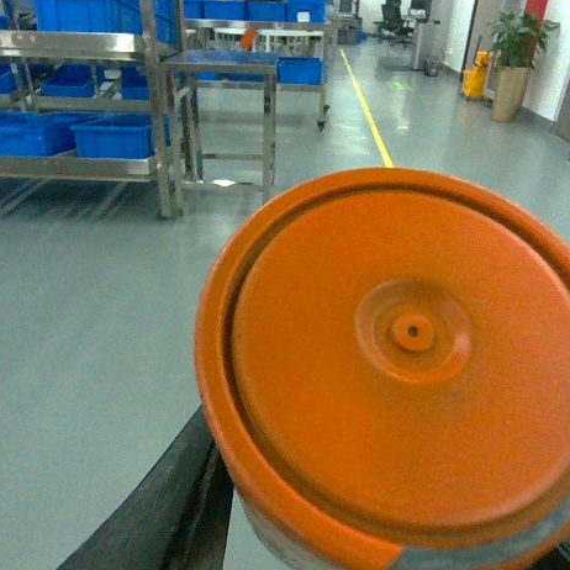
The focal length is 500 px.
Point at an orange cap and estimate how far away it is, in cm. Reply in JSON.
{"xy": [417, 373], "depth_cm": 6.6}
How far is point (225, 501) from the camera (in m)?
0.078
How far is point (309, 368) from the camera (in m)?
0.065
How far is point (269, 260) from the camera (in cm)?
6.5
